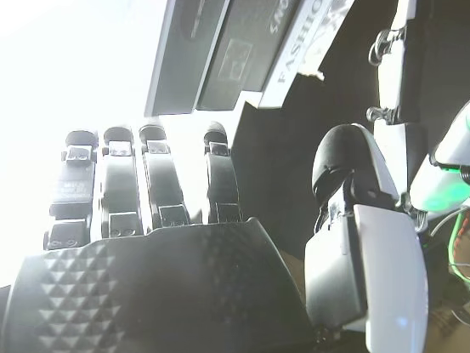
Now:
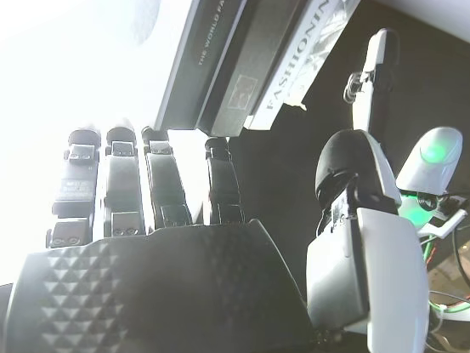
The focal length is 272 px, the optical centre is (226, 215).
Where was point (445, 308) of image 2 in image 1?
out of view
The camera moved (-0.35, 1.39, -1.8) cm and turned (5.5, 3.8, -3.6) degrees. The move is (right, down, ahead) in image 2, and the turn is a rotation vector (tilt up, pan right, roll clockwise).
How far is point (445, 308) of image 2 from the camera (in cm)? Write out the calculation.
Same point in image 1: out of view, so can't triangulate
Estimated depth ≈ 48.1 cm
